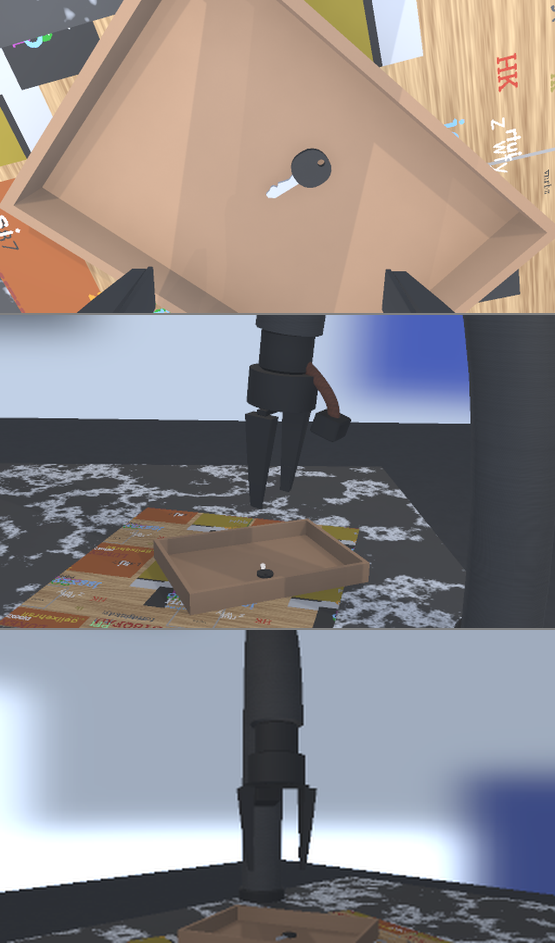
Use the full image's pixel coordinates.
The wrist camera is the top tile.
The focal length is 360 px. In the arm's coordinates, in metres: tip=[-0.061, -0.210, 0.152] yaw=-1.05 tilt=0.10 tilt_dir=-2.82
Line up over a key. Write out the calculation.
Key: pixel (304, 172)
Going straight down, the gripper lands at: (274, 173)
Gap right in the image ≈ 0.016 m
Gap up in the image ≈ 0.002 m
Image right, in the arm's axes = (cos(yaw), sin(yaw)) = (cos(-1.05), sin(-1.05)) = (0.498, -0.867)
Image up, in the arm's axes = (-sin(yaw), cos(yaw)) = (0.867, 0.498)
Move = gap right × image right + gap up × image up = 0.016 × (0.498, -0.867) + 0.002 × (0.867, 0.498) = (0.010, -0.013) m
Target = tip + move = (-0.061, -0.210) + (0.010, -0.013) = (-0.051, -0.223) m
Distance to move = √(0.010² + (-0.013)²) = 0.016 m
Lined up before moving (within 0.02 m)? 0.016 < 0.02, so yes
